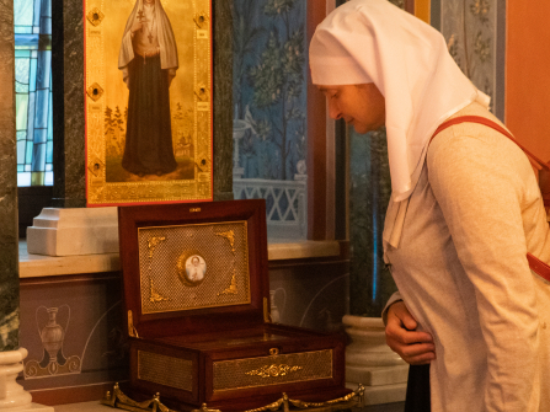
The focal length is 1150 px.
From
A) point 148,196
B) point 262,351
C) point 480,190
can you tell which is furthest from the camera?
point 148,196

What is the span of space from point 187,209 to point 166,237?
0.41 ft

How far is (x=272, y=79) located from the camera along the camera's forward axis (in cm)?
499

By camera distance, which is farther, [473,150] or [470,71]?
[470,71]

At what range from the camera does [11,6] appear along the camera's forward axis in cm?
361

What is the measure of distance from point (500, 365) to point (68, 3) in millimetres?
2244

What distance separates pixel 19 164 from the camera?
482cm

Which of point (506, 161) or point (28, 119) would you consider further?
point (28, 119)

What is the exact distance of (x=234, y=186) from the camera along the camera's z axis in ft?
17.5

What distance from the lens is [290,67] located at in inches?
192

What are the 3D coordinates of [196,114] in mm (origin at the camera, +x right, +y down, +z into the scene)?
(-310, -358, 4495)

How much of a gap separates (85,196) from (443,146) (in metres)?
1.86

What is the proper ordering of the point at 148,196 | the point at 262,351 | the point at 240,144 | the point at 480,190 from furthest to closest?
1. the point at 240,144
2. the point at 148,196
3. the point at 262,351
4. the point at 480,190

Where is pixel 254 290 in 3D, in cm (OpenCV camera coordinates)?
(-8, 31, 425)

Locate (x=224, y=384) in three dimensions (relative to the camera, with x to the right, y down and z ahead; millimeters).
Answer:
(-161, 568, 3646)

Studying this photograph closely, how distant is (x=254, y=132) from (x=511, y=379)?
265cm

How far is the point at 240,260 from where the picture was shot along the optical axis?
13.8 ft

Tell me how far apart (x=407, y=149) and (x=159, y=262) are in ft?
4.63

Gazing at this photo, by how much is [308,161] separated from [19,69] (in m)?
1.28

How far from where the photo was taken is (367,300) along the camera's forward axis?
4.57 m

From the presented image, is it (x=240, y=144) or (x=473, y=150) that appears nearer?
(x=473, y=150)

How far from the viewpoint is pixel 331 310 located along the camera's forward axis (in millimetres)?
4763

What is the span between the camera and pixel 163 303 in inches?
158
